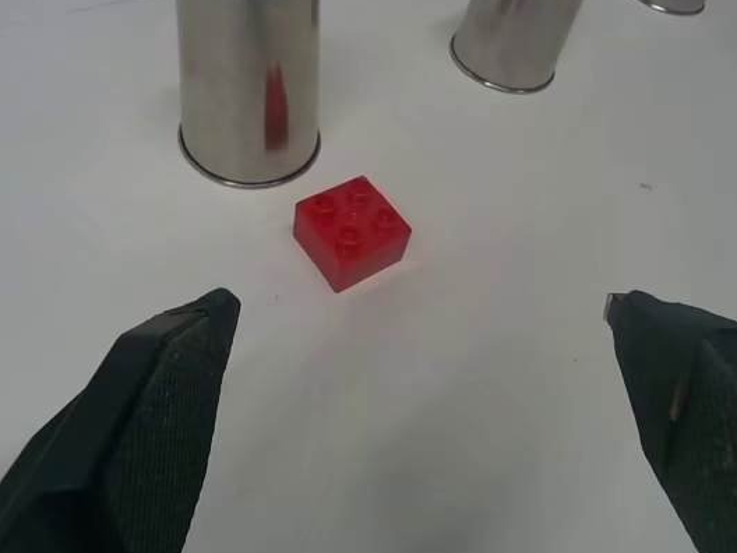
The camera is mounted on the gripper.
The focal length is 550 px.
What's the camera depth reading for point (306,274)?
22.4 cm
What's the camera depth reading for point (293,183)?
24.9 cm
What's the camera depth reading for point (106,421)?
6.2 cm
